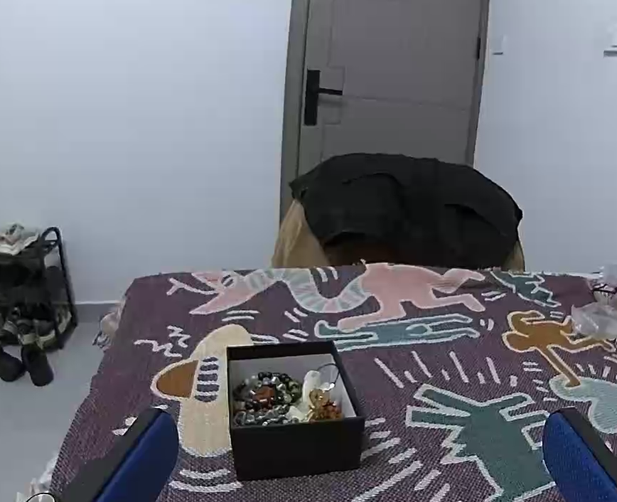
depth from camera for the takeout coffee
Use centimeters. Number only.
Takeout coffee not found
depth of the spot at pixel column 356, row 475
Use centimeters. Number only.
32.7
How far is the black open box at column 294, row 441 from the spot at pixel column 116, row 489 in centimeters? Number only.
25.2
